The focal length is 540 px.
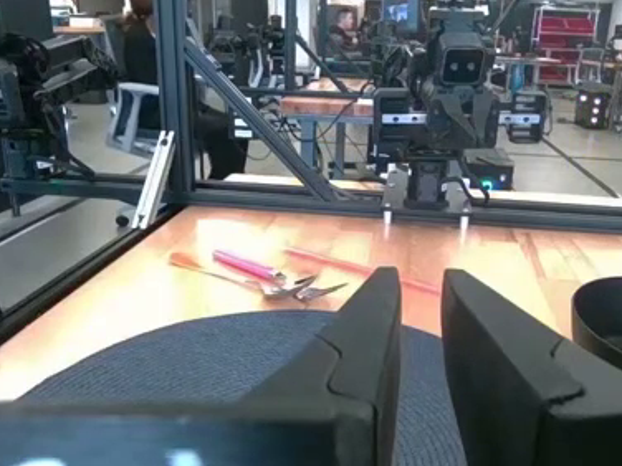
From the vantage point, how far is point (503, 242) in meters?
0.670

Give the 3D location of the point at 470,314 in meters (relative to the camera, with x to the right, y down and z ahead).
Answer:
(0.025, 0.013, 0.082)

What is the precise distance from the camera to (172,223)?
723mm

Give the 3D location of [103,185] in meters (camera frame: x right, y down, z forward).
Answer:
(-0.303, -0.071, 0.824)

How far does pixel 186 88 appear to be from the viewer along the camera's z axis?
72.5cm

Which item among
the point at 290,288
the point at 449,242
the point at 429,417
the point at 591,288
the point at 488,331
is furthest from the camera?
the point at 449,242

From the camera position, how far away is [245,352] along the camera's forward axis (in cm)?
44.7

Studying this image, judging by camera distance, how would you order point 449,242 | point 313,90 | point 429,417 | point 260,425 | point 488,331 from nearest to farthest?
point 260,425 < point 488,331 < point 429,417 < point 449,242 < point 313,90

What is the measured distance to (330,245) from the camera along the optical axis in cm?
66.1

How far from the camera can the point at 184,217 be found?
743mm

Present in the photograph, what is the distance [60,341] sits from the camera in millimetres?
466

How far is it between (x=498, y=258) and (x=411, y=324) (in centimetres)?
20.1

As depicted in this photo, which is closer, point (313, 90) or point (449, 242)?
point (449, 242)

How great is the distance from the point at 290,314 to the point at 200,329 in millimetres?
80

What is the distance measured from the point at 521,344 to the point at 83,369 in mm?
421

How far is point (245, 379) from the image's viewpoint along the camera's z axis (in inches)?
16.32

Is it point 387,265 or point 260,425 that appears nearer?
point 260,425

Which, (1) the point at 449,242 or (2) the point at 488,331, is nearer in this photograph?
(2) the point at 488,331

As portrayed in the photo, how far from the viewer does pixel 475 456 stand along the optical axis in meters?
0.082

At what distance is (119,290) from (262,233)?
0.197 m

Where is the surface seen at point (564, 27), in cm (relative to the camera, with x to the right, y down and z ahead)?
(196.2, -158.9, 385.3)

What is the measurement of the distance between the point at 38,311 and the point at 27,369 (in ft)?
0.285

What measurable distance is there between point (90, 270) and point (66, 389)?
0.638 ft
